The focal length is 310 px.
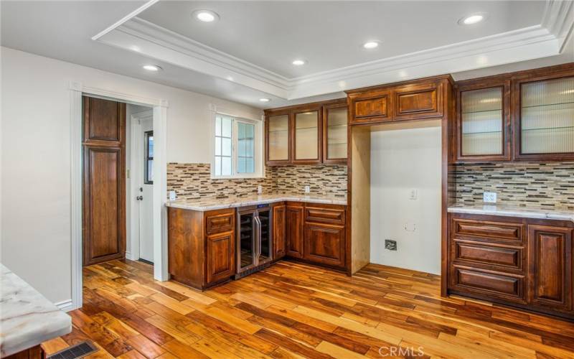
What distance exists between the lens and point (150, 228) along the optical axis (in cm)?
438

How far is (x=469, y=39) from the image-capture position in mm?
2879

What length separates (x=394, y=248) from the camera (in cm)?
418

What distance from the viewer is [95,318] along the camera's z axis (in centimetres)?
273

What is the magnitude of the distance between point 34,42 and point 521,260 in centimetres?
451

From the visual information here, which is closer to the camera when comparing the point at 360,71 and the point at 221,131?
the point at 360,71

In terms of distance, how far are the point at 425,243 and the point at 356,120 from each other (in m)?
1.77

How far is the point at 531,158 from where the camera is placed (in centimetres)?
305

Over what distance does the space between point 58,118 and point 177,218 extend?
58.2 inches

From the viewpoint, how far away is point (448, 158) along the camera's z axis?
10.6ft

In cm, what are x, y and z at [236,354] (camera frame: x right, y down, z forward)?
(-36, 123, 221)

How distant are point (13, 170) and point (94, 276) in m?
1.77

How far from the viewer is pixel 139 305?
2.99m

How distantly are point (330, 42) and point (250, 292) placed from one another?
2631 mm

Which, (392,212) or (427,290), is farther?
(392,212)

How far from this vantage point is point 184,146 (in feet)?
12.6

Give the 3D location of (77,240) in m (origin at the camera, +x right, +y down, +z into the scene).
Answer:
(-1.98, 0.57, 2.97)

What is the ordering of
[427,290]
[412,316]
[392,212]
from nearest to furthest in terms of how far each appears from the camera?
[412,316] < [427,290] < [392,212]

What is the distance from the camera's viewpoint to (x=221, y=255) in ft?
11.4

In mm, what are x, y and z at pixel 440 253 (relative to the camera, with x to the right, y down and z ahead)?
(1751, 845, 3578)

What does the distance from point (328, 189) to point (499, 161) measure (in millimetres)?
2206

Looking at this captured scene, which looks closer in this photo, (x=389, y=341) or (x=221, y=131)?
(x=389, y=341)

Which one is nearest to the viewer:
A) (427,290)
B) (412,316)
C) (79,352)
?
(79,352)
